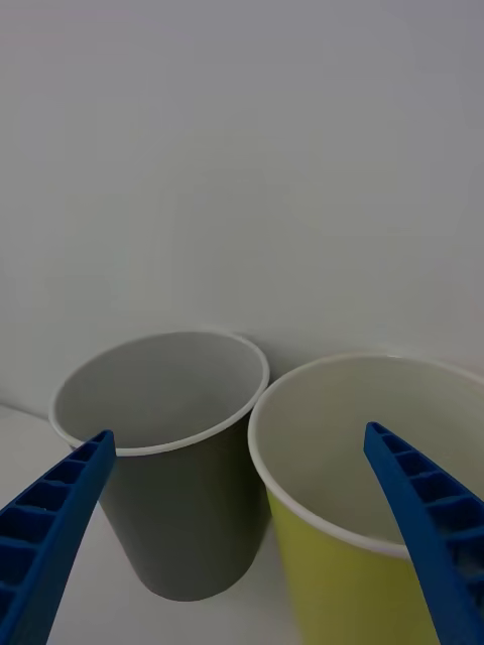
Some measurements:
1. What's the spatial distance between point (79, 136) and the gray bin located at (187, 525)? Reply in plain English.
I'd say 428 mm.
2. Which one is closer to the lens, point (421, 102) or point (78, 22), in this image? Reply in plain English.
That's point (421, 102).
